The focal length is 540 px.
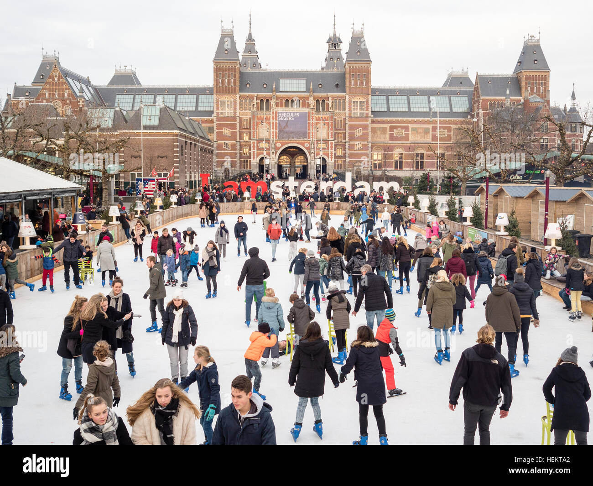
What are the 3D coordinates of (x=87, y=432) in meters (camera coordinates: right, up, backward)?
(-1.48, -1.34, -3.85)

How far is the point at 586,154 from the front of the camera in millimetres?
36469

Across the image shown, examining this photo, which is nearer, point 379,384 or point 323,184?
point 379,384

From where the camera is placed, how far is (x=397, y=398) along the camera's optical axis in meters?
6.99

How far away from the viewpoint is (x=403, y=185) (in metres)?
48.7

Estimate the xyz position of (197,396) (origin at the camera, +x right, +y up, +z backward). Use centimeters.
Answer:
(-128, -199, -705)

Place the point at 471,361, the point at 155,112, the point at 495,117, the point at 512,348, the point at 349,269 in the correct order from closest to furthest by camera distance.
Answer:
the point at 471,361 → the point at 512,348 → the point at 349,269 → the point at 155,112 → the point at 495,117

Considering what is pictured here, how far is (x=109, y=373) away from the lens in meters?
5.44

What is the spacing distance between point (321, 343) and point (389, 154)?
6667cm

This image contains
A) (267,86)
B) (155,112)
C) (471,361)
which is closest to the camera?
(471,361)

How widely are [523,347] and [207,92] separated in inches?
2796

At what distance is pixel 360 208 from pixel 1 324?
57.5 ft

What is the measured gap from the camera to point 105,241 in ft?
41.7

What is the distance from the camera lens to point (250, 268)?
9.88 metres

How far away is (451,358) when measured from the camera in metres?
8.45

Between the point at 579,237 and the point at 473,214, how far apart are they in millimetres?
6248

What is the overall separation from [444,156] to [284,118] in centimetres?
1976

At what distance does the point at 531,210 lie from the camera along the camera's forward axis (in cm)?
1952

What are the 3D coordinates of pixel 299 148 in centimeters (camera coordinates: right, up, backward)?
(32, 1207, -6912)

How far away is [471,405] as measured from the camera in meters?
5.08

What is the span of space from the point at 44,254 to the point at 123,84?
222 ft

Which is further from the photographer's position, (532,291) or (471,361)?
(532,291)
